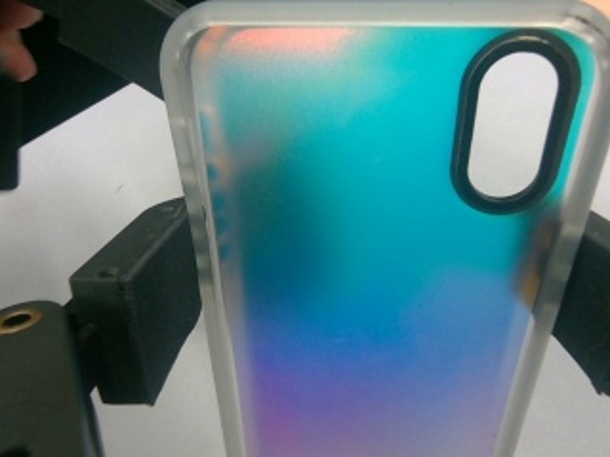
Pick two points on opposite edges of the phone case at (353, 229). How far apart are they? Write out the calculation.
Actual span ≈ 7.0 cm
Endpoints: (193, 229), (582, 229)
Span in pixels = 582 - 193 = 389 px
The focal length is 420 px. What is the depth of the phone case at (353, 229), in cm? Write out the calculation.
Depth = focal length · actual span / span in pixels = 420 · 7.0 / 389 = 7.6 cm
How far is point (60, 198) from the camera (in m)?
0.336
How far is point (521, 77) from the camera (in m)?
0.305
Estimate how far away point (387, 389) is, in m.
0.090
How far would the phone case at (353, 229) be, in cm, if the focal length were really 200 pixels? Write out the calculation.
Depth = focal length · actual span / span in pixels = 200 · 7.0 / 389 = 3.6 cm
